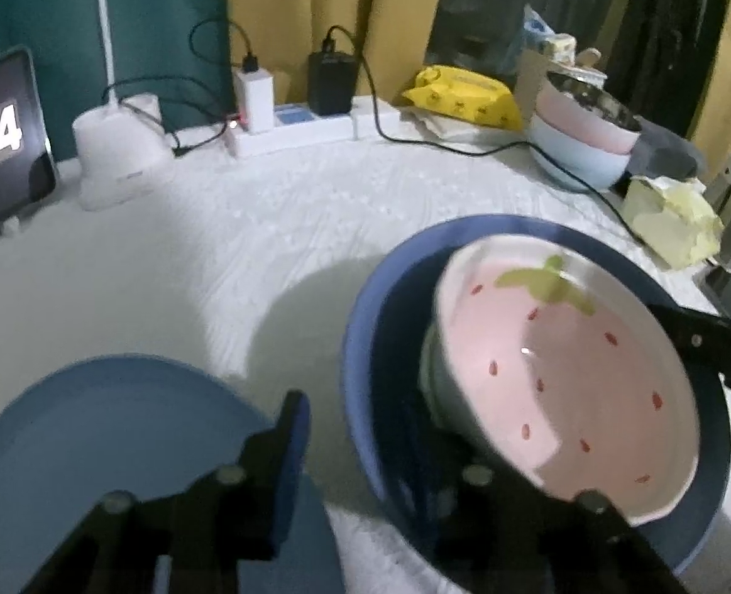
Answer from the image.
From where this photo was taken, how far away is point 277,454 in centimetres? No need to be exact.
9 cm
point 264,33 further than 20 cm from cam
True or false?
true
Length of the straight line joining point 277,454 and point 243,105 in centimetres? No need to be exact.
34 cm
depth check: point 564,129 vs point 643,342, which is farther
point 564,129
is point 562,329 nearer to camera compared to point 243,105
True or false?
true
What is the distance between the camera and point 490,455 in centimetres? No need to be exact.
8 cm
